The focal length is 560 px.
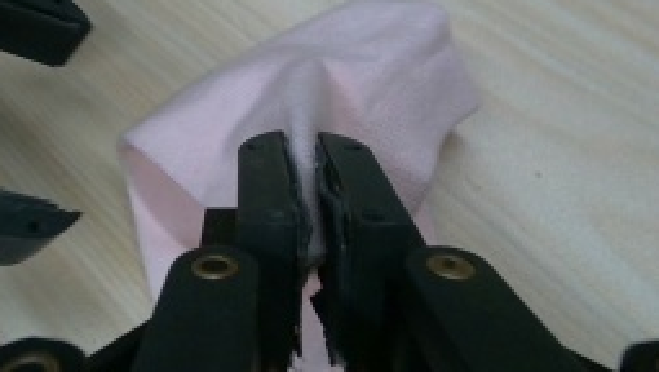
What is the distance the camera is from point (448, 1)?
17.7cm

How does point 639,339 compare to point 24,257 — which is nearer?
point 24,257

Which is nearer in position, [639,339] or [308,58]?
[308,58]

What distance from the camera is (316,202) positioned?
0.094m

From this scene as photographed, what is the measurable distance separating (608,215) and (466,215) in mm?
36

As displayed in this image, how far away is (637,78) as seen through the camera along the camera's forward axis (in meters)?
0.169

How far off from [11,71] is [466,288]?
17.2cm

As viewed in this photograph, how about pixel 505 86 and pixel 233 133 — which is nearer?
pixel 233 133

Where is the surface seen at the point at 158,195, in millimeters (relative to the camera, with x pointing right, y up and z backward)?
(-42, -2, -134)

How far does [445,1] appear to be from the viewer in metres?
0.177

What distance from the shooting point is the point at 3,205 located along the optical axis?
0.393ft

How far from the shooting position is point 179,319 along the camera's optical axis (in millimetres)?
61

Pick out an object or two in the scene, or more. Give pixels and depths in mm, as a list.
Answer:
- small pink sock (376, 81): 115 mm

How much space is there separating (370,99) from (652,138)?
0.305ft

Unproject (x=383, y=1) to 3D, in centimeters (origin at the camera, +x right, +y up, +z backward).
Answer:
(1.4, 4.7, -14.4)

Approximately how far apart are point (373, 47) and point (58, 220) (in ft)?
0.273

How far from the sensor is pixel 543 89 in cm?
16.9

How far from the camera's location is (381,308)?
7.8cm
